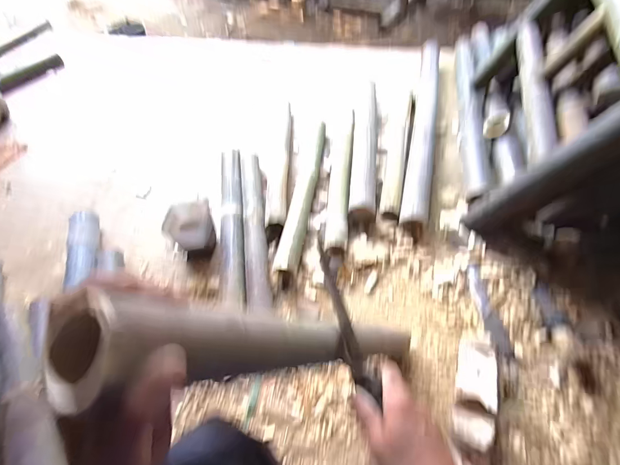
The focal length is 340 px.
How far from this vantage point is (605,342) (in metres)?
0.686

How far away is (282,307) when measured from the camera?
81.9 centimetres

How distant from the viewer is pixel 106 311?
0.194 meters

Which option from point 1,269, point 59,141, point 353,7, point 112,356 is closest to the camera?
point 112,356

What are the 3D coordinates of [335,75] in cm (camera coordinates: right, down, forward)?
(10.7, -64.8, 140.8)

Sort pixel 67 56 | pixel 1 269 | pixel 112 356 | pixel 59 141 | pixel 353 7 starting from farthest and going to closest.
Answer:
1. pixel 353 7
2. pixel 67 56
3. pixel 59 141
4. pixel 1 269
5. pixel 112 356

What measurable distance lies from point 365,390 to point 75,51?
1927mm

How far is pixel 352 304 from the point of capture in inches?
32.00

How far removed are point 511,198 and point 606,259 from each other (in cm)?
25.1

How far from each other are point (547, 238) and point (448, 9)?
1778 millimetres

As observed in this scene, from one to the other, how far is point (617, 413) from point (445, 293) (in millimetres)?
350

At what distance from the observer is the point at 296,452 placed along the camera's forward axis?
0.642 meters

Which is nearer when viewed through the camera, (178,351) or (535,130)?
(178,351)

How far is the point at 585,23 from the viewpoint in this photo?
29.73 inches

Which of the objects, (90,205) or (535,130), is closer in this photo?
(535,130)

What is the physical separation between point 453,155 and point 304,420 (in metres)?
0.870

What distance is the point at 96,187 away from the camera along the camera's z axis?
3.698 feet

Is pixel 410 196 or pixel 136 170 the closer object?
pixel 410 196

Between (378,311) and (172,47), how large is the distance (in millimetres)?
1673

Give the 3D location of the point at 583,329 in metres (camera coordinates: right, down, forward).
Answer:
(0.567, 0.201, 0.709)

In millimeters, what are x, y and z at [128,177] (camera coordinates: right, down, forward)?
(-606, -185, 1142)

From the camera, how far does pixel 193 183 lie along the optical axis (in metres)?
1.092

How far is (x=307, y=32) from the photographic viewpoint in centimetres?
207.4
